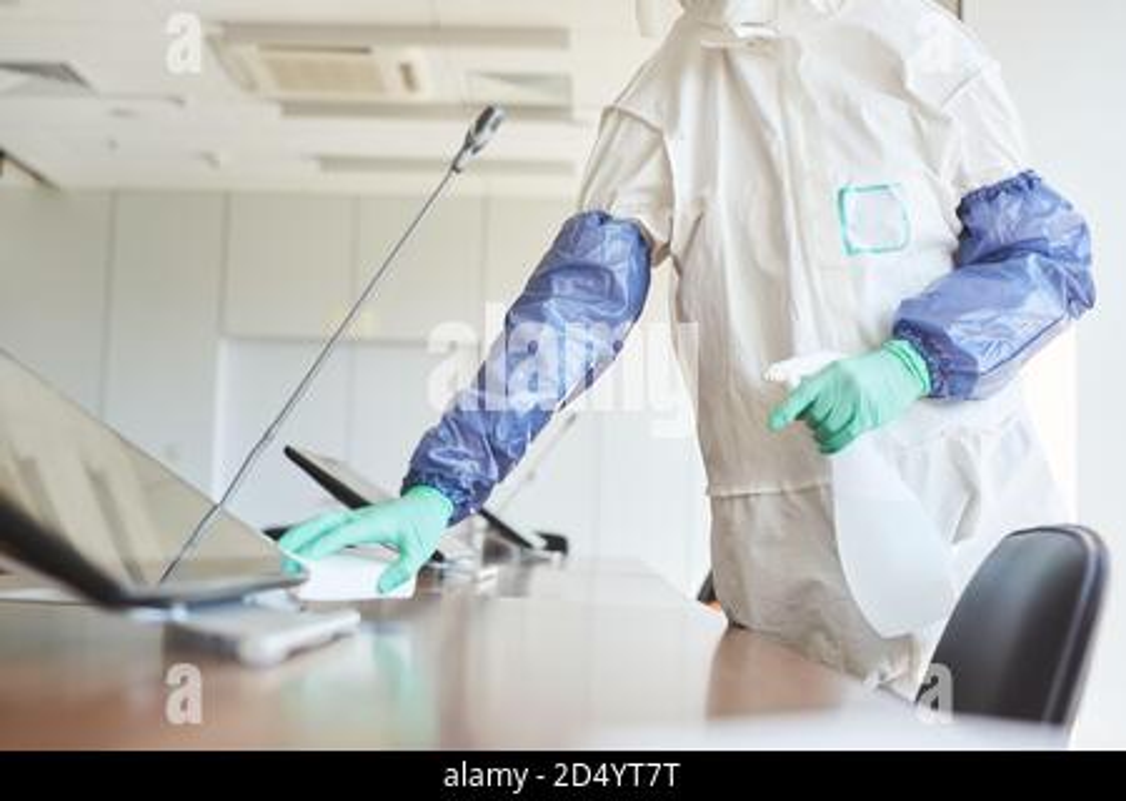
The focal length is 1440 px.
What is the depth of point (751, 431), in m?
1.386
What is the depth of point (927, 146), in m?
1.353
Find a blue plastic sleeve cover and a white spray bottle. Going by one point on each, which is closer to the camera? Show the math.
Blue plastic sleeve cover: at (539, 359), depth ~ 140.1 cm
White spray bottle: at (882, 531), depth ~ 125.9 cm
Comparison: 125.9 < 140.1
Answer: white spray bottle
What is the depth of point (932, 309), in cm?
125.9
